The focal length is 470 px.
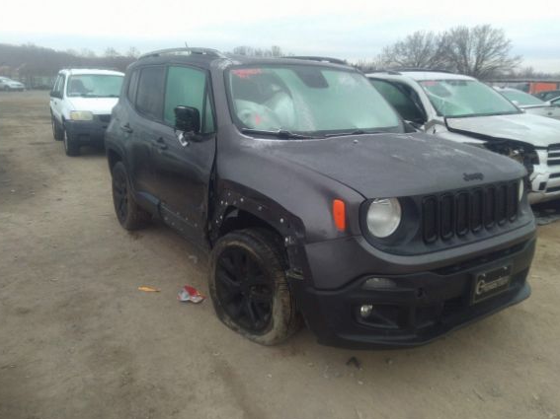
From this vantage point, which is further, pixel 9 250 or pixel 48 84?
pixel 48 84

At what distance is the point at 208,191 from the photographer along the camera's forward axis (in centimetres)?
337

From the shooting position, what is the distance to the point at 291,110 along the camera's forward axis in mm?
3487

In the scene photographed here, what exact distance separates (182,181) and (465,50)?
60.6 metres

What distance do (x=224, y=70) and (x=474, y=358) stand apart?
106 inches

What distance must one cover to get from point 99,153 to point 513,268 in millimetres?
9890

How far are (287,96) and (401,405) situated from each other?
2265mm

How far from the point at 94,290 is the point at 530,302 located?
361 centimetres

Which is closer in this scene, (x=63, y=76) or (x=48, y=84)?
(x=63, y=76)

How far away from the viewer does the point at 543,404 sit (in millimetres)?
2644

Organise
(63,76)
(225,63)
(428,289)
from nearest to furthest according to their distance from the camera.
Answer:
(428,289)
(225,63)
(63,76)

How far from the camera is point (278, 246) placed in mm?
2894

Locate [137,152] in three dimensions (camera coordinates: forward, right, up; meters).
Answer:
(4.54, -1.37, 0.55)

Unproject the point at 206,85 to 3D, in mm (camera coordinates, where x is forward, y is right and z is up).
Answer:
(3588, -559, 952)

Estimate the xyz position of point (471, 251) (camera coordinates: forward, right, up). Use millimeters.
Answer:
(2594, 1064, -236)

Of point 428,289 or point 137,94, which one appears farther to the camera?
point 137,94

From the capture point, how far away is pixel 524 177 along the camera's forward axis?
10.4ft

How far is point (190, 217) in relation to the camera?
12.2 ft

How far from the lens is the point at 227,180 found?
3115mm

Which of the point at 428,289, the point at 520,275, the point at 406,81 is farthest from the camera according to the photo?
the point at 406,81

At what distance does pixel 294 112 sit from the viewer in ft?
11.4

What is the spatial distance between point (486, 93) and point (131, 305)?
5660mm

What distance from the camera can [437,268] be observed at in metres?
2.49
